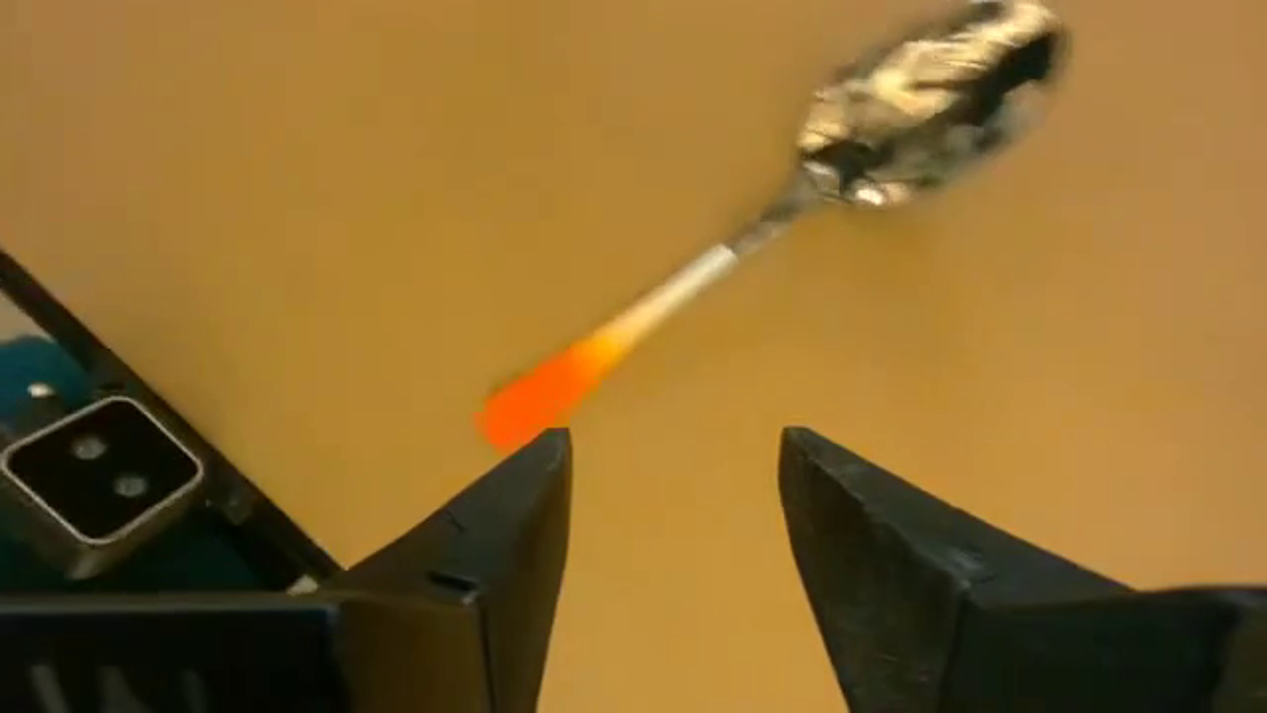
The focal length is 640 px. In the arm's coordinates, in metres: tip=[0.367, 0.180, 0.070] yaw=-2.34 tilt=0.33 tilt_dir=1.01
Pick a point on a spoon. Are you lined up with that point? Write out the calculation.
Spoon: pixel (917, 109)
Where the gripper would land: (768, 299)
Offset right in the image ≈ 0.030 m
Offset up in the image ≈ 0.054 m
Image right, in the arm's axes = (cos(yaw), sin(yaw)) = (cos(-2.34), sin(-2.34)) = (-0.696, -0.718)
Image up, in the arm's axes = (-sin(yaw), cos(yaw)) = (0.718, -0.696)
Move = offset right * image right + offset up * image up = 0.030 * (-0.696, -0.718) + 0.054 * (0.718, -0.696) = (0.018, -0.059) m
Target = tip + move = (0.367, 0.180) + (0.018, -0.059) = (0.385, 0.121) m
Length of the move = sqrt(0.018^2 + (-0.059)^2) = 0.062 m
Lined up (within 0.02 m)? 0.062 >= 0.02, so no
